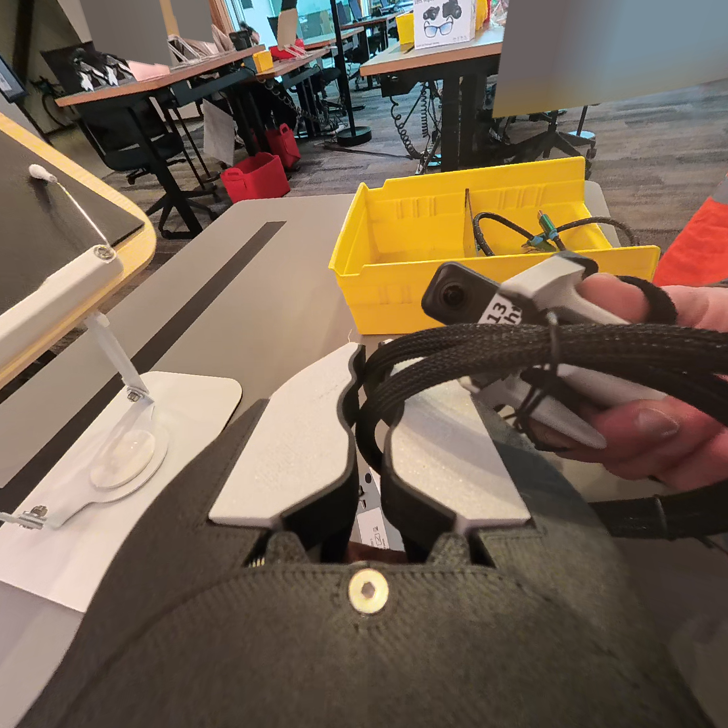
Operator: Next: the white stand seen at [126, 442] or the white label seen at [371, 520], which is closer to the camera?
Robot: white label
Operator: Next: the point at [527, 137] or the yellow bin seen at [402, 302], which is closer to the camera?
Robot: yellow bin seen at [402, 302]
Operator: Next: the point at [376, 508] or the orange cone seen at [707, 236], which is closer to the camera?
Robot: point at [376, 508]
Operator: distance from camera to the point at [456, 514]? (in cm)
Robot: 6.2
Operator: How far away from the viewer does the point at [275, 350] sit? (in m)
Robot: 0.408
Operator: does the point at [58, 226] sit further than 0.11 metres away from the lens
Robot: yes
